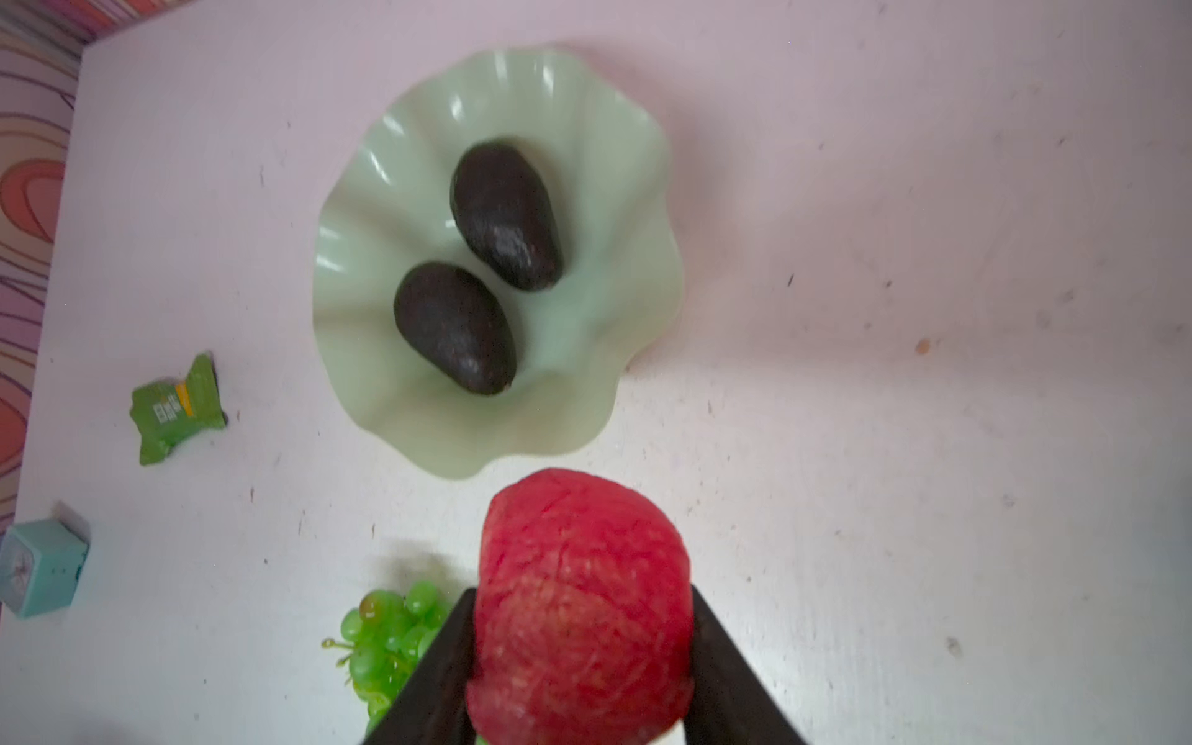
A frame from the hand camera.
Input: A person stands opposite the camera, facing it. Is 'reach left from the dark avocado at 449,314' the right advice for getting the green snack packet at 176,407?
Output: No
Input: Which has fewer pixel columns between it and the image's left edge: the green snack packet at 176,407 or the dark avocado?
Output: The green snack packet
